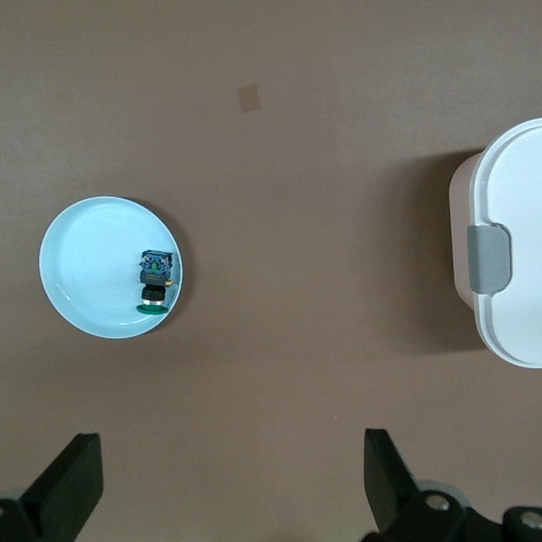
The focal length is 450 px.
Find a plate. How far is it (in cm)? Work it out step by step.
Pixel: (92, 247)
Edges: (39, 267), (181, 267)
Apparent size = 181 - 39 = 142 px
True size ≈ 18.6 cm
Depth = focal length * true size / apparent size = 450 * 18.6 / 142 = 58.9 cm
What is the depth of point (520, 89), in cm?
52.0
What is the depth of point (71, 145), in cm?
55.7
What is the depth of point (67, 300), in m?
0.594
